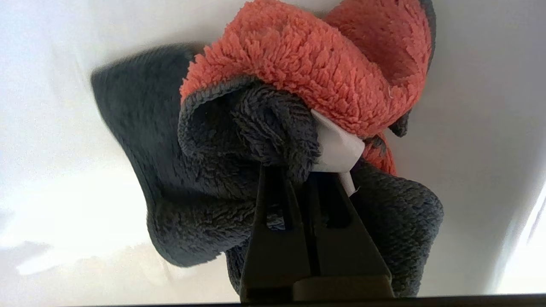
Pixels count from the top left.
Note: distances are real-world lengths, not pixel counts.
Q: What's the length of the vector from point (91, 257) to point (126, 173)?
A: Roughly 7.0 centimeters.
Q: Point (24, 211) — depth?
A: Roughly 16.8 centimeters.
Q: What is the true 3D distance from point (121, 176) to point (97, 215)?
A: Roughly 3.4 centimeters.
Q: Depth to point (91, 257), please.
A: Roughly 19.0 centimeters.
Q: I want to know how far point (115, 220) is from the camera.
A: Roughly 18.4 centimeters.
